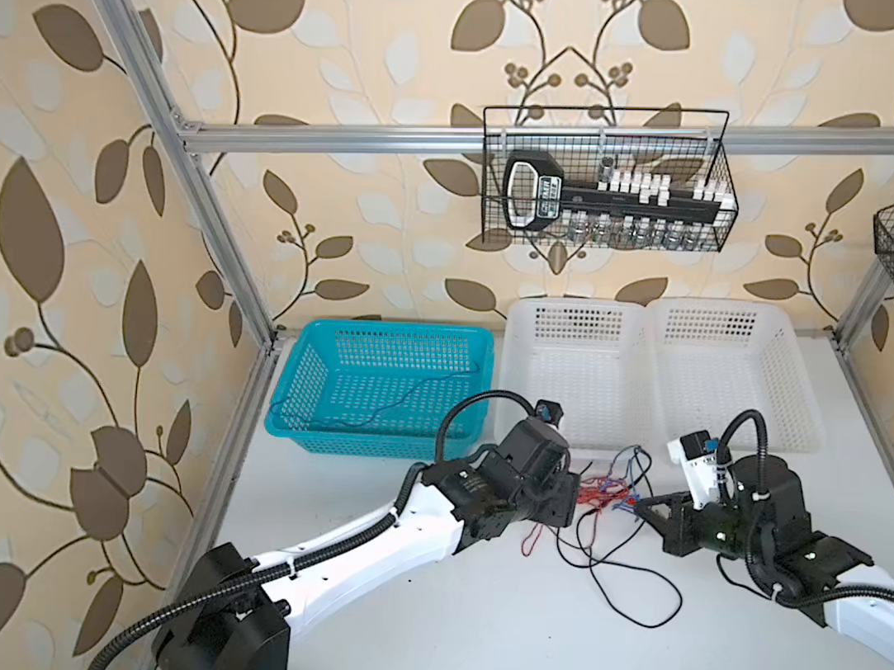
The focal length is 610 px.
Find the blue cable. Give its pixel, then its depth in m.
(421, 387), 1.143 m
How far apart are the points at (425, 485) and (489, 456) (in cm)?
8.9
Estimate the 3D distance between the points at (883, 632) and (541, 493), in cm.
33.5
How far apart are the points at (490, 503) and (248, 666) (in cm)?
24.2
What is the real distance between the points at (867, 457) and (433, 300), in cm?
84.1
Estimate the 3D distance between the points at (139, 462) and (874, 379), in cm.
129.7
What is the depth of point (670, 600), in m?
0.884
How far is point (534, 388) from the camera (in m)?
1.143
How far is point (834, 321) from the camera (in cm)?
124.0
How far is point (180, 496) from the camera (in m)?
0.987
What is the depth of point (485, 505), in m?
0.575
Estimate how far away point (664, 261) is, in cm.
112.7
